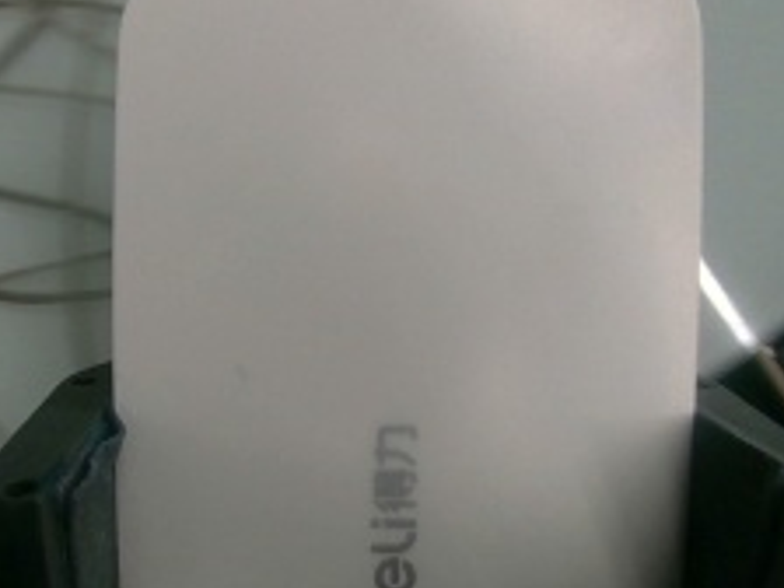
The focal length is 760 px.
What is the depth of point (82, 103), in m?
0.111
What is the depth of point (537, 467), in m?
0.081
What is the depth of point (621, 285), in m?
0.079
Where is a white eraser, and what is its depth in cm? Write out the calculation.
Pixel: (411, 138)
Endpoints: (117, 392), (691, 392)
Size in the image = 691 − 117 = 574 px
Actual size ≈ 6.2 cm
Distance = focal length × actual size ÷ size in the image = 760 × 6.2 ÷ 574 = 8.2 cm
